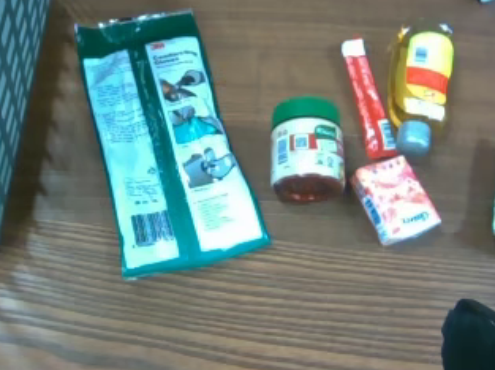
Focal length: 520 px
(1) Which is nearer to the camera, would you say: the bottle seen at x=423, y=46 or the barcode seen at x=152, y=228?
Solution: Closer: the barcode
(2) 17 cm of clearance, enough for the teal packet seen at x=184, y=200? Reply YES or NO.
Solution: YES.
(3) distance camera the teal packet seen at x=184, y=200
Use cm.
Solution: Looks like 48.7 cm.
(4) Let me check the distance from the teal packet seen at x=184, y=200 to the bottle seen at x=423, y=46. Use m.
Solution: I get 0.306 m.
